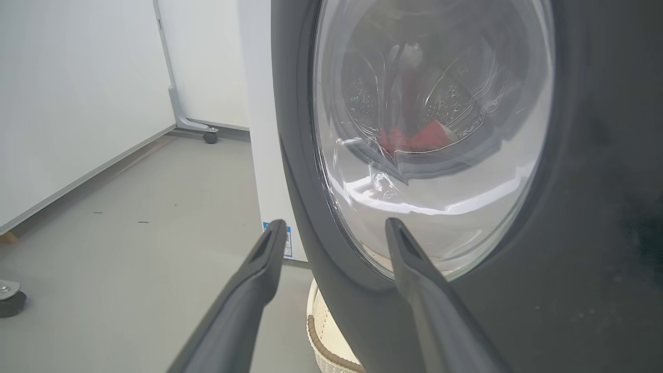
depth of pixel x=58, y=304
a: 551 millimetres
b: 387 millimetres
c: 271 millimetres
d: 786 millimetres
b
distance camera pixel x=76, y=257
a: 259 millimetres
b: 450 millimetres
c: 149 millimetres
b
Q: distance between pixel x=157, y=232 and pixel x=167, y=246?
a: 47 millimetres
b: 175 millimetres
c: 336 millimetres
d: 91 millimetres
a
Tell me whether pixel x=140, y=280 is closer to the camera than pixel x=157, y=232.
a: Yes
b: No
a
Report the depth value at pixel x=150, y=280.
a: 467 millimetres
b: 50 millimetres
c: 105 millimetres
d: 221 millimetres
a
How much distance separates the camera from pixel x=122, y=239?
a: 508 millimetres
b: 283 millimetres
a
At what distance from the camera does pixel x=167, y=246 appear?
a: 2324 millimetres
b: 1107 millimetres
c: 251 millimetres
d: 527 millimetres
d
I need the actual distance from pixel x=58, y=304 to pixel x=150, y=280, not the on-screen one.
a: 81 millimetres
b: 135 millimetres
b
